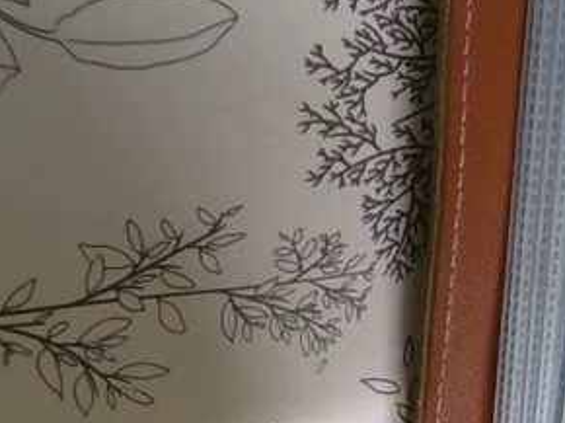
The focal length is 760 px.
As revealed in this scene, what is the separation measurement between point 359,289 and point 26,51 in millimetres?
52

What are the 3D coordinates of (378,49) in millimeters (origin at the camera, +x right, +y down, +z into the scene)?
(13, -21, 104)

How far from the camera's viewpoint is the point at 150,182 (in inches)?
3.66

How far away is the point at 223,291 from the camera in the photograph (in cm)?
9.9

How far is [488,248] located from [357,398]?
0.098 ft

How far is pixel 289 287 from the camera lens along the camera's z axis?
0.104 m

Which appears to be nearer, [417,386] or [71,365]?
[71,365]

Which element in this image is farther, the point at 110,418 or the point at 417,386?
the point at 417,386

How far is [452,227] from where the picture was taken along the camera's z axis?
0.101 metres

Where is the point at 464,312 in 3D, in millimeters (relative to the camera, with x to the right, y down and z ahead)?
(27, 15, 108)

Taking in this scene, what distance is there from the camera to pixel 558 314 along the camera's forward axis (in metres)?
0.109

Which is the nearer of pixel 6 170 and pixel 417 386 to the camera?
pixel 6 170

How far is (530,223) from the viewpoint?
0.107 metres

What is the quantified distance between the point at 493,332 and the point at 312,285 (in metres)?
0.029

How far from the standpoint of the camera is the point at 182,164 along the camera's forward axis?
0.094 m

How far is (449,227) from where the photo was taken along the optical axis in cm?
10.1

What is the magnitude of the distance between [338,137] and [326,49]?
1.1 cm

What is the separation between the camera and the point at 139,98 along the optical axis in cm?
9.1

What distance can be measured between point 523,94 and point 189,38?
0.045 meters

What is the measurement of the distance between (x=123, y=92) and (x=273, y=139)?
0.064 ft

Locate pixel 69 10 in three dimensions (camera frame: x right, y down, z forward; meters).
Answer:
(-0.022, -0.021, 0.086)
